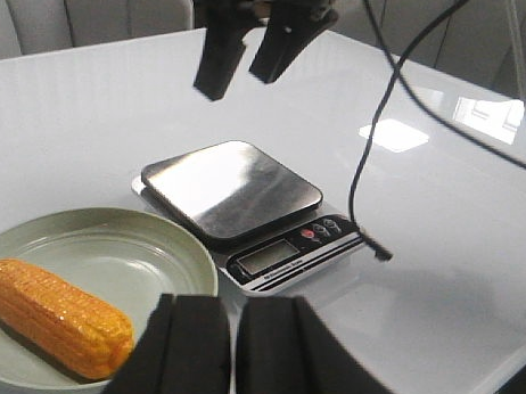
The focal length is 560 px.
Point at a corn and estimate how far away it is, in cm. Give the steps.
Position in the image: (75, 327)
Edge pixels: (36, 346), (70, 285)
Span in the image = sqrt((70 - 36)^2 + (346 - 285)^2) = 70 px
Real span: about 4.7 cm
Depth = focal length * real span / span in the image = 560 * 4.7 / 70 = 37.6 cm
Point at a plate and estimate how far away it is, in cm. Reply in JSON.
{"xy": [129, 256], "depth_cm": 48.6}
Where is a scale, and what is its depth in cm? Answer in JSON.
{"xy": [263, 221], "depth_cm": 49.2}
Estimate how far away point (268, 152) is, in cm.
68.5
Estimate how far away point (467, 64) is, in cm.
114.2
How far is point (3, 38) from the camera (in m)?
1.089
